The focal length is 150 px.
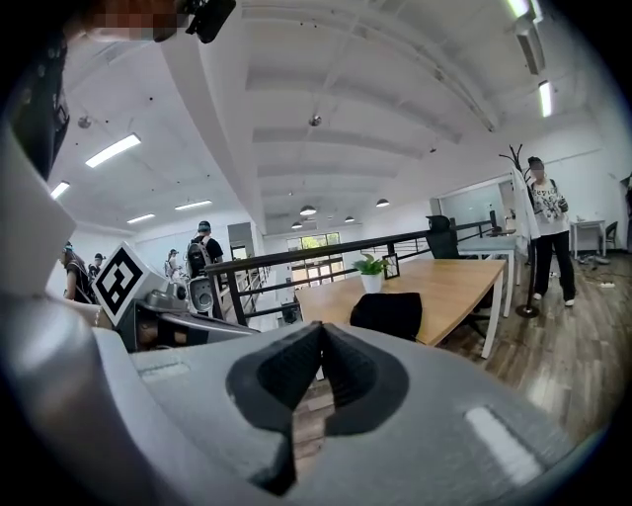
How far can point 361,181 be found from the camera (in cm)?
576.0

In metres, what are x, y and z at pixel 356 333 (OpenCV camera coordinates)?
(0.024, 0.055, 0.087)

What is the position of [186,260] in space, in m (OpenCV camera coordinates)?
(-1.571, 0.145, 1.399)

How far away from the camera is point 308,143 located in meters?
3.336

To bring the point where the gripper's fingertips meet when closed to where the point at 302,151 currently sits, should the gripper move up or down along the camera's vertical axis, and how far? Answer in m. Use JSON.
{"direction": "up", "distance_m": 2.643}

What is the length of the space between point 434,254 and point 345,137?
12.032 feet

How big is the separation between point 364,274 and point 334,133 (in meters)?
3.820

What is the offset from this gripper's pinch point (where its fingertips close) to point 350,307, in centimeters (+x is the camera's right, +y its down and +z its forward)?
(13.0, 19.3, 47.7)

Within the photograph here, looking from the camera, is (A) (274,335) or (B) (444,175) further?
(B) (444,175)

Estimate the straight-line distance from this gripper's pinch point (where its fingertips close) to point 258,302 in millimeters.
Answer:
2856

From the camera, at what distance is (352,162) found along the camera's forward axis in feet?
14.537

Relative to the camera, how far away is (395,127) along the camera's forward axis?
2.951m

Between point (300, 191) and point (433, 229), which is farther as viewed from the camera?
point (300, 191)

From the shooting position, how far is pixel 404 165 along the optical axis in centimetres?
496.5

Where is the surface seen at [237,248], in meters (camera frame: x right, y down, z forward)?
(-3.019, 0.017, 5.036)

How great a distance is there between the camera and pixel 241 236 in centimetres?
499.3

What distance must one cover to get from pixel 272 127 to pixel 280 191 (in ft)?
9.320

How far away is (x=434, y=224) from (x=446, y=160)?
183.89 inches

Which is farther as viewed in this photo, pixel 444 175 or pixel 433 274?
pixel 444 175

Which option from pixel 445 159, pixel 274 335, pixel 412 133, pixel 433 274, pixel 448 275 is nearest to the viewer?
pixel 274 335

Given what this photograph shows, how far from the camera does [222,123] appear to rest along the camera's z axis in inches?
36.70

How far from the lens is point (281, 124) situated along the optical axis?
100.99 inches

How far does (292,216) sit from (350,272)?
591.7 cm

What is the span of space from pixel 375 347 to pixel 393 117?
427.9 cm

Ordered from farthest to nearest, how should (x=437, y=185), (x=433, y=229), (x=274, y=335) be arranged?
(x=437, y=185)
(x=433, y=229)
(x=274, y=335)

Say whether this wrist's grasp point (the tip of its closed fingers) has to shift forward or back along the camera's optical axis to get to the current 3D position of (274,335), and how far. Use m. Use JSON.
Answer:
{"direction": "back", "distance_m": 0.027}

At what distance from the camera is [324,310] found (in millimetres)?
602
